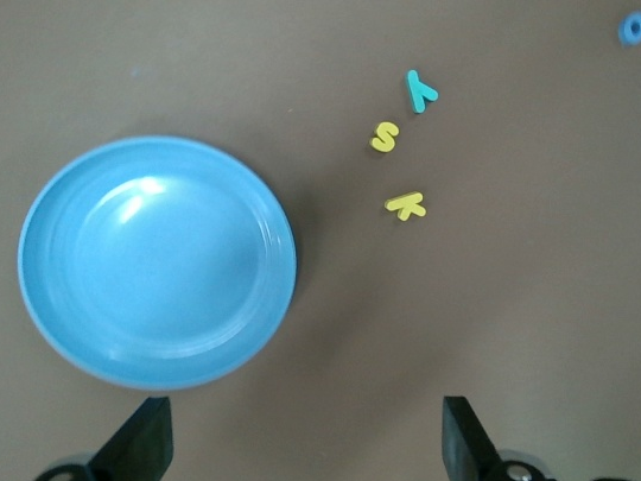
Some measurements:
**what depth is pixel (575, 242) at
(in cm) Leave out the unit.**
44.6

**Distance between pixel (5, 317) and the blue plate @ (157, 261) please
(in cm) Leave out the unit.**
12.2

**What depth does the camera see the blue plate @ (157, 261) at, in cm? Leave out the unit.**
36.7

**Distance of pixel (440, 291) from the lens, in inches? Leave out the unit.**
16.9

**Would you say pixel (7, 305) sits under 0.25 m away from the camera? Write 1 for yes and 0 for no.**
0

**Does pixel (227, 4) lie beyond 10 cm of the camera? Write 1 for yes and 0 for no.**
1

